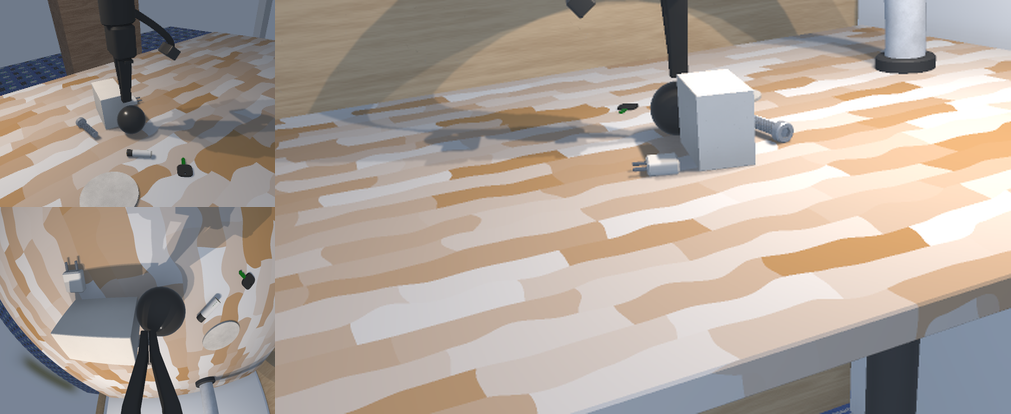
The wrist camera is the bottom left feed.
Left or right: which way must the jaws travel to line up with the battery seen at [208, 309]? right
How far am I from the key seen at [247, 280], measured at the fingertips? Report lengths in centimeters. 19.2 cm
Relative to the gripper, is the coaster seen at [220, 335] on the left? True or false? false
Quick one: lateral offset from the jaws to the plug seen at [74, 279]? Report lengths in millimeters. left: 108 mm
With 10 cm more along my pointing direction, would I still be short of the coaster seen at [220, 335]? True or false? false
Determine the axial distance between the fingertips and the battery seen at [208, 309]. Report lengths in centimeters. 6.1 cm
